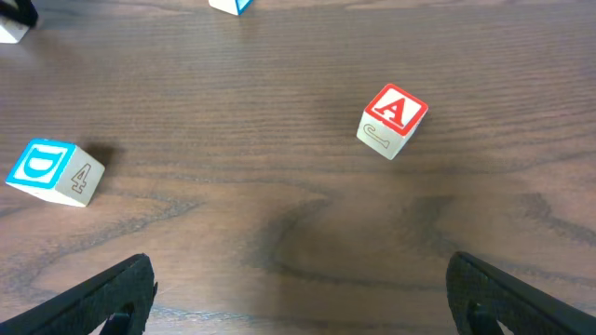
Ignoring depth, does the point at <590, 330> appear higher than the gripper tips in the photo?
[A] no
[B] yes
A
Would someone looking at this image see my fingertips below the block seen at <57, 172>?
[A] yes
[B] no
A
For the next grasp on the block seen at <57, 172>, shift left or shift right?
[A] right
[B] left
B
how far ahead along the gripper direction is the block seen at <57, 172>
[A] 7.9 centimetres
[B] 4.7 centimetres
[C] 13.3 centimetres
A
